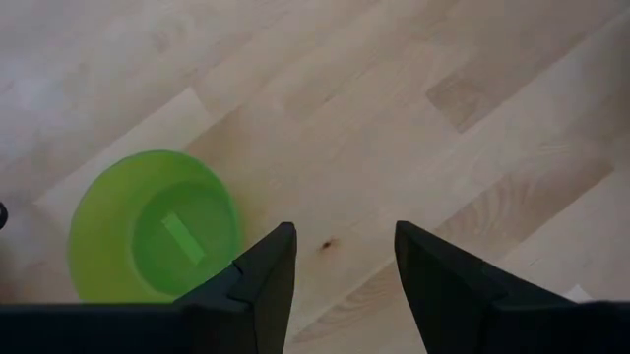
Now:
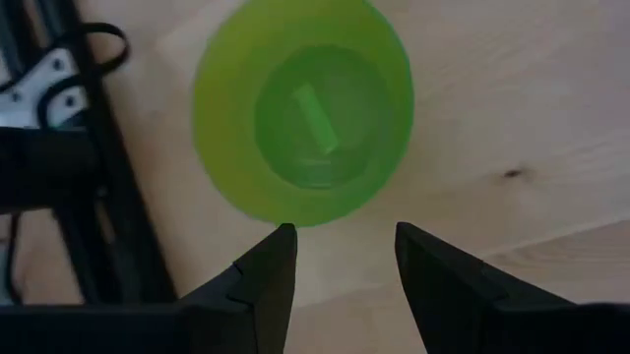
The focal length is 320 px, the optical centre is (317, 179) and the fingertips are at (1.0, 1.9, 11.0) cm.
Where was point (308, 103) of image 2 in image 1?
[174, 227]
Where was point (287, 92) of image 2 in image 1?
[155, 222]
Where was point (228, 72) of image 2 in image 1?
[101, 218]
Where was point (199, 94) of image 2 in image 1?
[75, 242]
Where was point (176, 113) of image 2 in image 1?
[58, 259]
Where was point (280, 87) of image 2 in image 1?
[149, 219]
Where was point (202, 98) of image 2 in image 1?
[78, 244]
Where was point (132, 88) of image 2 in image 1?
[8, 246]
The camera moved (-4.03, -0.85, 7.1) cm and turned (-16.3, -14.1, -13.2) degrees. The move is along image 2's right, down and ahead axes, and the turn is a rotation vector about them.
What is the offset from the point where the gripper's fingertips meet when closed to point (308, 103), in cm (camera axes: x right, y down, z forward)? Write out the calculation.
Same point in image 1: (174, 227)
Lens distortion: small
With the camera's turn undone = (174, 227) rotated by (16.3, 14.1, 13.2) degrees = (263, 112)
Parallax in x = 263 - 308 = -45 px
Pixels from centre = 263 - 317 = -54 px
Depth = (focal length * move right - pixels from centre * move ahead) / parallax = (320 * (-4.03) - (-54) * 7.1) / (-45) = (-1289.6 - (-383.4)) / (-45) = -906.2 / (-45) = 20.1 cm
Right of the camera = (x - centre x) * depth / focal length = (308 - 317) * 20.1 / 320 = -0.6 cm
Down from the camera = (y - centre y) * depth / focal length = (103 - 179) * 20.1 / 320 = -4.8 cm
From the fingertips = (right, down, depth) - fingertips = (-0.6, -4.8, 20.1) - (1.0, 1.9, 11.0) = (-1.6, -6.7, 9.1) cm
Between the fingers? no
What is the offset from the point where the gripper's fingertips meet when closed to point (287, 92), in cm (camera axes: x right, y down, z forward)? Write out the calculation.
Same point in image 1: (155, 222)
Lens distortion: small
With the camera's turn undone = (155, 222) rotated by (16.3, 14.1, 13.2) degrees = (248, 104)
Parallax in x = 248 - 287 = -39 px
Pixels from centre = 248 - 317 = -69 px
Depth = (focal length * move right - pixels from centre * move ahead) / parallax = (320 * (-4.03) - (-69) * 7.1) / (-39) = (-1289.6 - (-489.9)) / (-39) = -799.7 / (-39) = 20.5 cm
Right of the camera = (x - centre x) * depth / focal length = (287 - 317) * 20.5 / 320 = -1.9 cm
Down from the camera = (y - centre y) * depth / focal length = (92 - 179) * 20.5 / 320 = -5.6 cm
From the fingertips = (right, down, depth) - fingertips = (-1.9, -5.6, 20.5) - (1.0, 1.9, 11.0) = (-2.9, -7.5, 9.5) cm
Between the fingers? no
